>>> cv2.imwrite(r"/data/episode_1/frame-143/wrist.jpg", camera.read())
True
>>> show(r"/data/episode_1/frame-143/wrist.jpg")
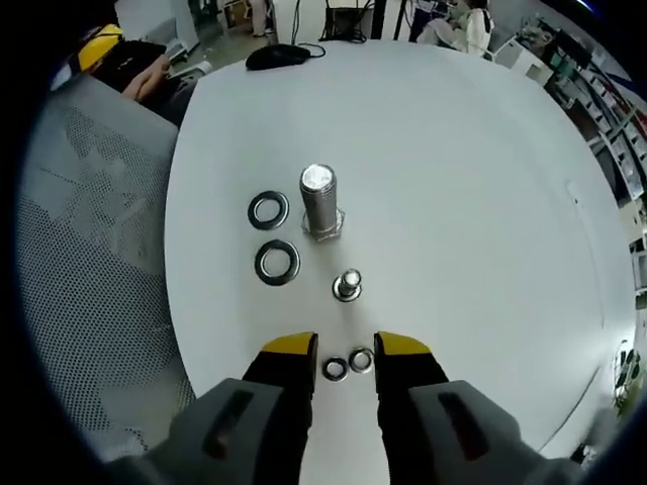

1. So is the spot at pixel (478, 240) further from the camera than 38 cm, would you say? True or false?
false
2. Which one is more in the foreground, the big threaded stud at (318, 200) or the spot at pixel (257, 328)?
the big threaded stud at (318, 200)
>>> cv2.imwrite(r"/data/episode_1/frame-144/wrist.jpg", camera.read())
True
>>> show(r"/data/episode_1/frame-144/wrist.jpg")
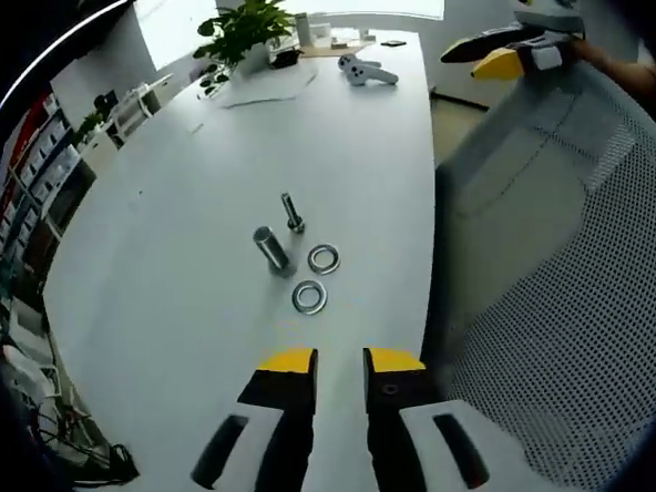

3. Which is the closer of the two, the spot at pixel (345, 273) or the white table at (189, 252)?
the spot at pixel (345, 273)
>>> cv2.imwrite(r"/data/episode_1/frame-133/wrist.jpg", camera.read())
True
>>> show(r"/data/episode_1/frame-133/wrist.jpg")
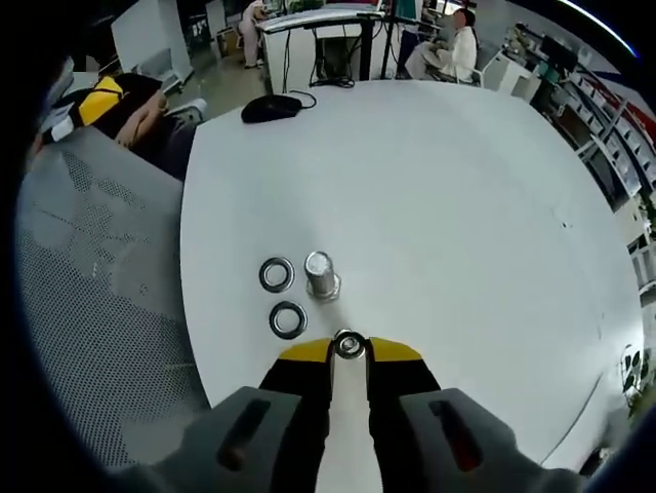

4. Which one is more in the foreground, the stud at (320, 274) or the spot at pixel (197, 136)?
the stud at (320, 274)
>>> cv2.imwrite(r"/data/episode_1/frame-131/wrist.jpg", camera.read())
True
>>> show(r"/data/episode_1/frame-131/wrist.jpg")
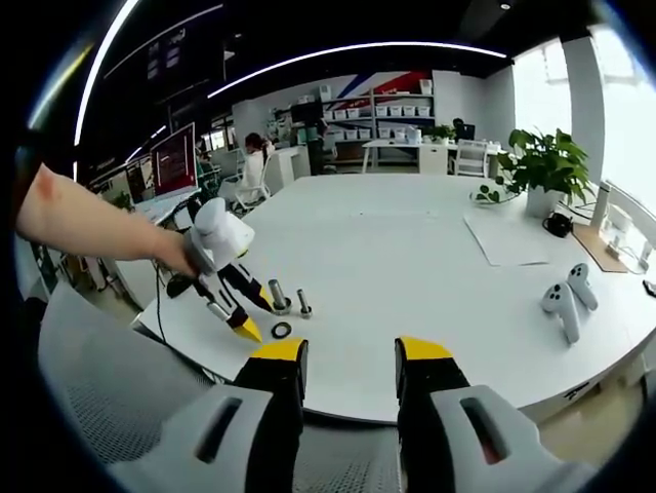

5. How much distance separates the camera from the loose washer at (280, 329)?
33.6 cm
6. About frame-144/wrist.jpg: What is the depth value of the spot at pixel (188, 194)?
36.3 cm
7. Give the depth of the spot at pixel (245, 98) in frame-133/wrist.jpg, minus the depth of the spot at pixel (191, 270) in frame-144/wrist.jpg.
157.1 cm
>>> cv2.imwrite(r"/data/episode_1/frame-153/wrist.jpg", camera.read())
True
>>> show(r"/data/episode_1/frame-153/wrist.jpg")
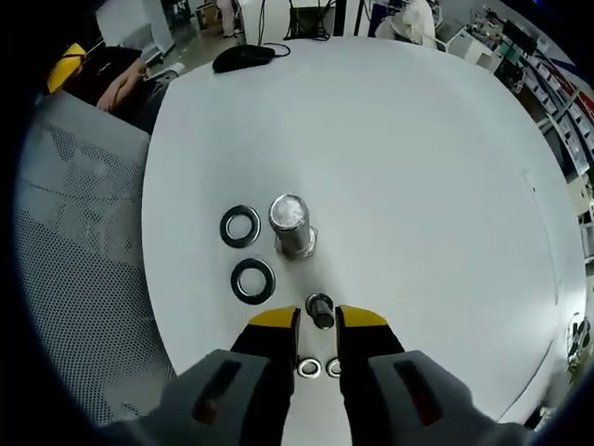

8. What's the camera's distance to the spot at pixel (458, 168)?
17.9 cm
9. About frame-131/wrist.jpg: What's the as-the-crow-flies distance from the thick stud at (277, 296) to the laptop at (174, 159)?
71.8 cm
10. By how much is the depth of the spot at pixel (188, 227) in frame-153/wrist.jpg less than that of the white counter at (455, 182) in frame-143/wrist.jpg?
2.9 cm
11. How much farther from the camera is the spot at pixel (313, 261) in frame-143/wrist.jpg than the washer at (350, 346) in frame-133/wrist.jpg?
3.2 cm
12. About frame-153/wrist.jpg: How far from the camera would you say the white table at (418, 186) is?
16.9 cm
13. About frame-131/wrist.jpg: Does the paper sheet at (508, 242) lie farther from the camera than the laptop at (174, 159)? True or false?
false
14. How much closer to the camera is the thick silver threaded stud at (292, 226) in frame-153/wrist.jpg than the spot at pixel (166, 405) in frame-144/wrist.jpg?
10.1 cm
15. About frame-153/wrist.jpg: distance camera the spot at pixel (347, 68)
23.7 cm
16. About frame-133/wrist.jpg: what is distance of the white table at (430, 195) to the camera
25.1 cm
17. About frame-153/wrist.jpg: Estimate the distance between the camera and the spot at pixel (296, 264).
14.7 cm
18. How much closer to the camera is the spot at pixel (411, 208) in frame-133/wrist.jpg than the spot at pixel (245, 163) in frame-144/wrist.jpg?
13.6 cm
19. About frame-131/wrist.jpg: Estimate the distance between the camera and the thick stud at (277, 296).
34.9 cm
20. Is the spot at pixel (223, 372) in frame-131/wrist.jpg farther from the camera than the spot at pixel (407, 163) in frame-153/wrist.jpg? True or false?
true
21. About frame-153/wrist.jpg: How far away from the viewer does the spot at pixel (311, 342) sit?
12.8 cm
